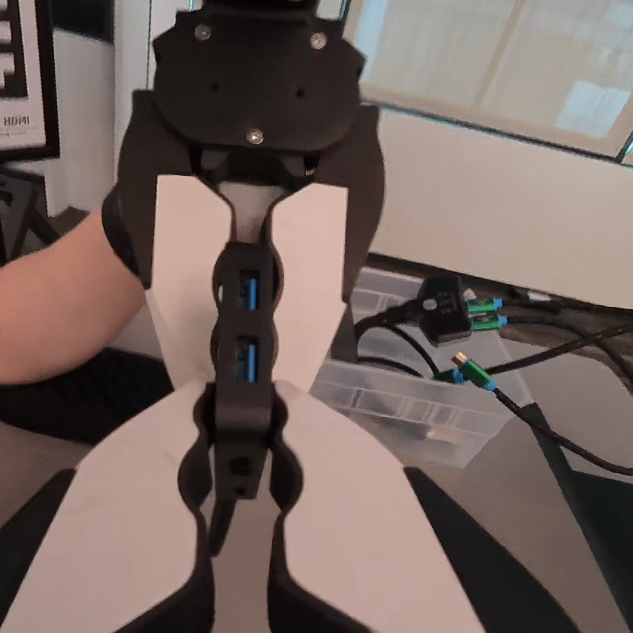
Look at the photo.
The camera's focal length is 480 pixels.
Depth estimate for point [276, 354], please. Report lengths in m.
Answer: 0.162
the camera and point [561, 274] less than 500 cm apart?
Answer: yes
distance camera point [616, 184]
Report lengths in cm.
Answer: 294.5
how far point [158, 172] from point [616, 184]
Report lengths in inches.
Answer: 127.2
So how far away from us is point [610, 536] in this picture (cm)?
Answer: 45.9
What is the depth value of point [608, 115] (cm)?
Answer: 286.8
